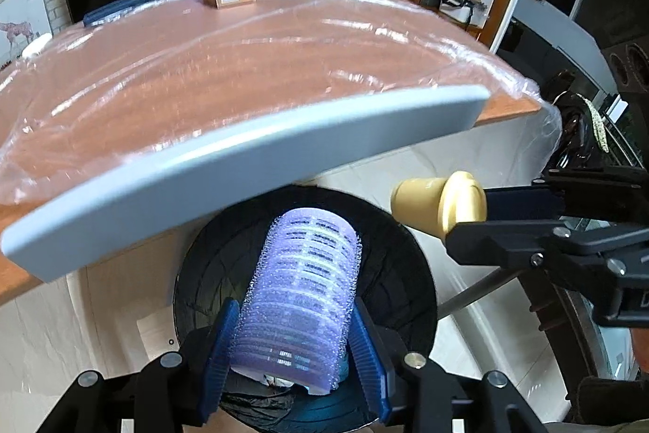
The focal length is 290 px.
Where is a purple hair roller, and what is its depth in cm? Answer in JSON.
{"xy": [300, 292], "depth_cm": 9.9}
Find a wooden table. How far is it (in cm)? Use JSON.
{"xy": [200, 86], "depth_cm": 15.2}
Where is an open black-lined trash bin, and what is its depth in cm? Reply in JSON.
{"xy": [415, 279], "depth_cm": 26.5}
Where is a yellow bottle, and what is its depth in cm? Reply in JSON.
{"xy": [439, 201], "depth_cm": 10.9}
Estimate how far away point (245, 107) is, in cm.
14.2
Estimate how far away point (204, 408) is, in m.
0.064
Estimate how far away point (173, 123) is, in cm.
13.4
